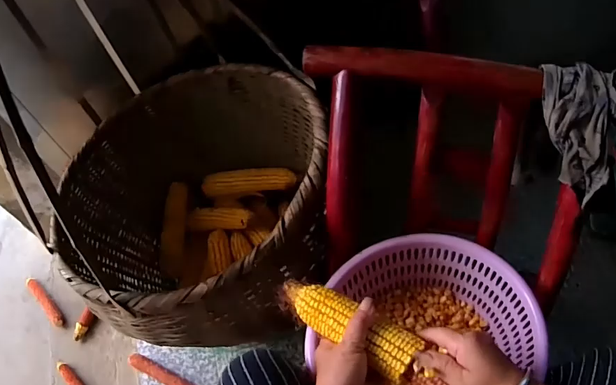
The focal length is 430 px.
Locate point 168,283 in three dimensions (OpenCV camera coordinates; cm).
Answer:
(-31.7, 20.2, 92.8)

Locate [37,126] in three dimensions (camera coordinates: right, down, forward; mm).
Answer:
(-547, -155, 751)

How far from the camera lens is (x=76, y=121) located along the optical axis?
31.66 inches

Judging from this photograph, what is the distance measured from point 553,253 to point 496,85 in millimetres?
217

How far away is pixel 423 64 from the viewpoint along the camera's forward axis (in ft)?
1.471

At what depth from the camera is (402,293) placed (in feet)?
1.949

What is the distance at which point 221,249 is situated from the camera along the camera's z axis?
89.0cm

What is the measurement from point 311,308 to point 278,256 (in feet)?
0.358

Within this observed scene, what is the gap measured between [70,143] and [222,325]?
548 millimetres

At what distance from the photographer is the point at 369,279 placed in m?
0.573

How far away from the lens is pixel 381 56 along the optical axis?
18.15 inches

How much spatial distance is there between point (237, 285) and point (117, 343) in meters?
0.608

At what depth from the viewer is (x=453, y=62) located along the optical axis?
44.3 centimetres

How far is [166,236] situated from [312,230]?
47.0 cm

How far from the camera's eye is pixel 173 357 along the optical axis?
2.849ft

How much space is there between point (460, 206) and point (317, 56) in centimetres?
25.7

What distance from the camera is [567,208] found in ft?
1.446

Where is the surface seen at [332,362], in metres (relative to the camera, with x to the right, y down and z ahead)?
(0.023, 0.160, 0.384)
